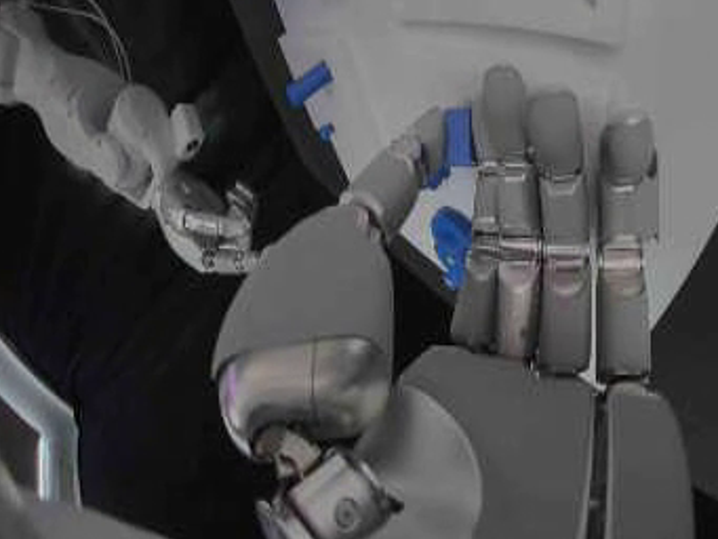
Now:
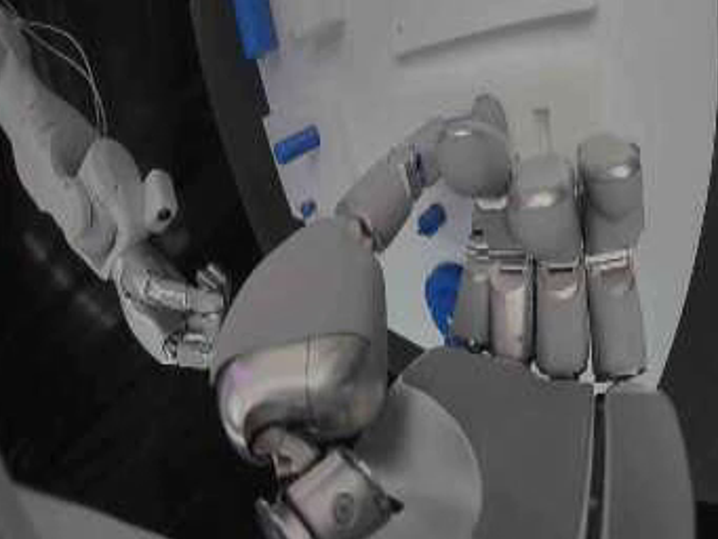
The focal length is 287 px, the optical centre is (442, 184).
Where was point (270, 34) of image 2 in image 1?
out of view
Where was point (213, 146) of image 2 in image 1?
[239, 43]
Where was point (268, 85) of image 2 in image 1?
[280, 4]
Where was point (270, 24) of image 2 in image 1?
out of view
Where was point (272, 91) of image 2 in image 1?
[285, 11]
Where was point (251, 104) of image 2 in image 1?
[267, 19]
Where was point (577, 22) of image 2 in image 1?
[598, 49]
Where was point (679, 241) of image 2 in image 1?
[665, 280]
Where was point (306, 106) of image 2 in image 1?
[318, 38]
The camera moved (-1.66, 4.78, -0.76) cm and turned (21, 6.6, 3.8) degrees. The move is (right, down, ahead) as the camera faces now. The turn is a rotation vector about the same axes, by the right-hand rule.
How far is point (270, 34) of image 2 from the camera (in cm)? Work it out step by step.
Same point in image 1: out of view, so can't triangulate
Depth by eye ≈ 23.2 cm
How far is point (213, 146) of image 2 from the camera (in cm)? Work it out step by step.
Same point in image 1: (239, 43)
Lens distortion: too large to triangulate
Depth by eye ≈ 61.8 cm
